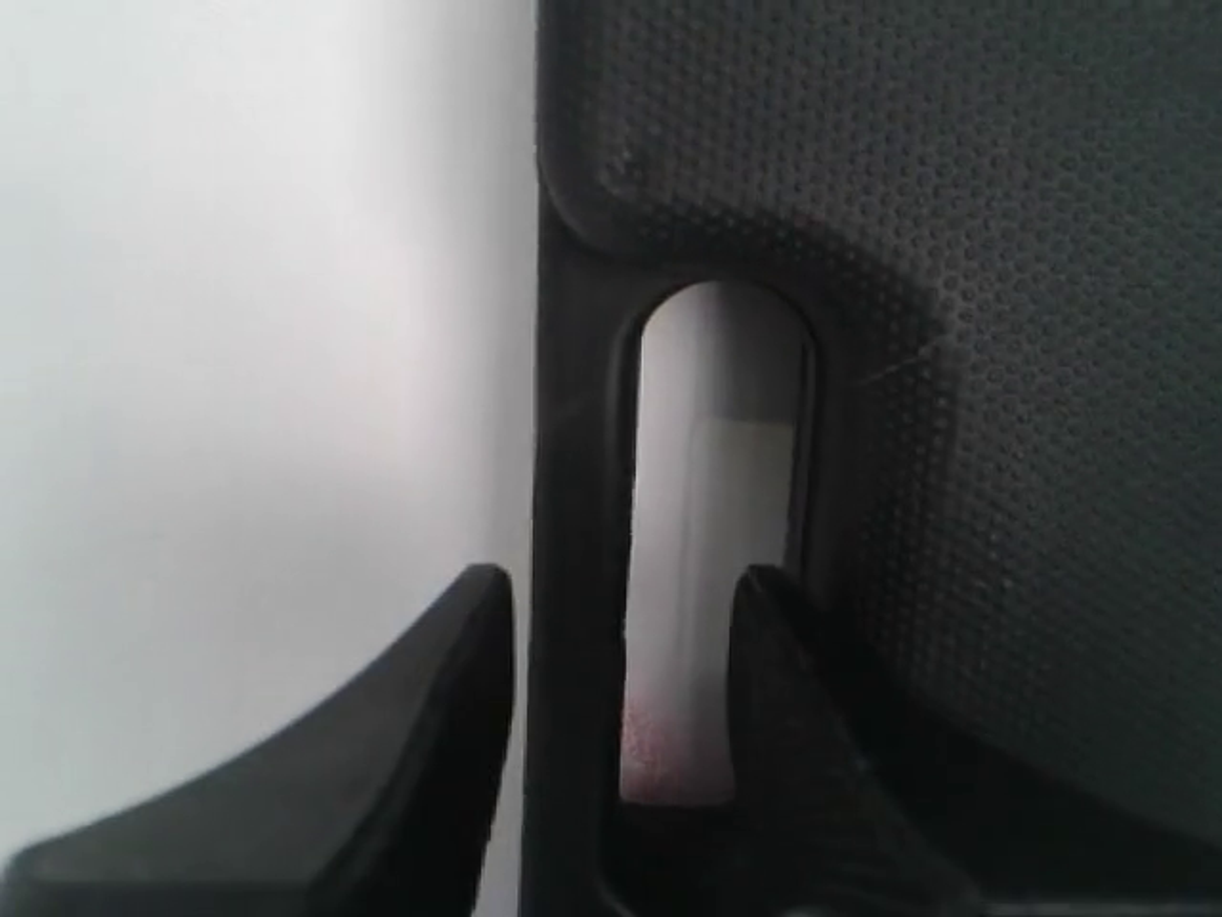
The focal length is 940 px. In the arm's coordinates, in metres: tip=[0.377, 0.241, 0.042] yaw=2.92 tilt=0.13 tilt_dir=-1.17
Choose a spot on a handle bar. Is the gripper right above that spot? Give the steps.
Handle bar: at (577, 497)
Where the gripper would land: (623, 661)
Offset right in the image ≈ -0.007 m
Offset up in the image ≈ 0.023 m
Image right, in the arm's axes = (cos(yaw), sin(yaw)) = (cos(2.92), sin(2.92)) = (-0.976, 0.220)
Image up, in the arm's axes = (-sin(yaw), cos(yaw)) = (-0.220, -0.976)
Move = offset right × image right + offset up × image up = -0.007 × (-0.976, 0.220) + 0.023 × (-0.220, -0.976) = (0.002, -0.024) m
Goal = tip + move = (0.377, 0.241) + (0.002, -0.024) = (0.379, 0.217) m
Length of the move = √(0.002² + (-0.024)²) = 0.024 m
Lined up (within 0.02 m)? 0.024 ≥ 0.02, so no
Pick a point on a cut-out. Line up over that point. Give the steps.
Cut-out: at (716, 480)
Where the gripper would land: (623, 661)
Offset right in the image ≈ 0.014 m
Offset up in the image ≈ 0.010 m
Image right, in the arm's axes = (cos(yaw), sin(yaw)) = (cos(2.92), sin(2.92)) = (-0.976, 0.220)
Image up, in the arm's axes = (-sin(yaw), cos(yaw)) = (-0.220, -0.976)
Move = offset right × image right + offset up × image up = 0.014 × (-0.976, 0.220) + 0.010 × (-0.220, -0.976) = (-0.016, -0.007) m
Goal = tip + move = (0.377, 0.241) + (-0.016, -0.007) = (0.361, 0.234) m
Length of the move = √((-0.016)² + (-0.007)²) = 0.017 m
Lined up before the move (within 0.02 m)? 0.017 < 0.02, so yes
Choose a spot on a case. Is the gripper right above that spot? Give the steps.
Case: at (1012, 251)
Where the gripper would land: (623, 661)
Offset right in the image ≈ 0.041 m
Offset up in the image ≈ 0.055 m
Image right, in the arm's axes = (cos(yaw), sin(yaw)) = (cos(2.92), sin(2.92)) = (-0.976, 0.220)
Image up, in the arm's axes = (-sin(yaw), cos(yaw)) = (-0.220, -0.976)
Move = offset right × image right + offset up × image up = 0.041 × (-0.976, 0.220) + 0.055 × (-0.220, -0.976) = (-0.052, -0.045) m
Goal = tip + move = (0.377, 0.241) + (-0.052, -0.045) = (0.325, 0.196) m
Length of the move = √((-0.052)² + (-0.045)²) = 0.069 m
Lined up (within 0.02 m)? 0.069 ≥ 0.02, so no
